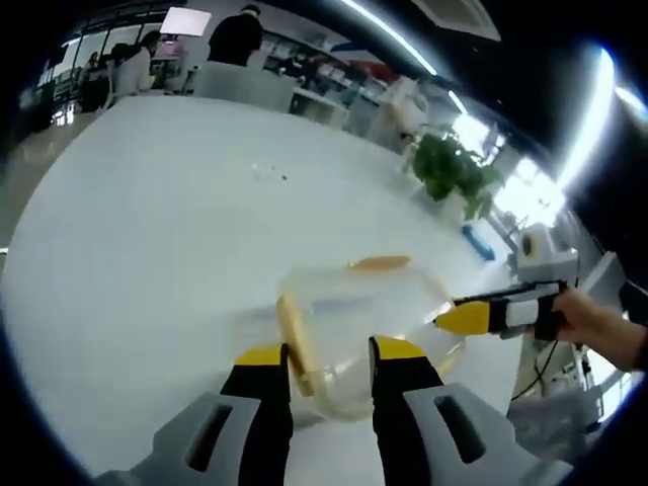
distance from the spot at pixel (507, 260) to the potted plant near (451, 172): 66.0 cm
distance from camera to the white table near (152, 233): 17.5 cm
depth of the potted plant near (451, 172): 57.6 cm
point-to-point distance the spot at pixel (471, 168)–the white table near (152, 233): 78.4 cm
the spot at pixel (180, 181) depth estimate: 24.8 cm
the spot at pixel (191, 230) distance to camera: 20.7 cm
closer to camera (the spot at pixel (471, 168) vs the spot at pixel (311, 81)): the spot at pixel (471, 168)
the spot at pixel (501, 203) z distance from camera: 315.2 cm
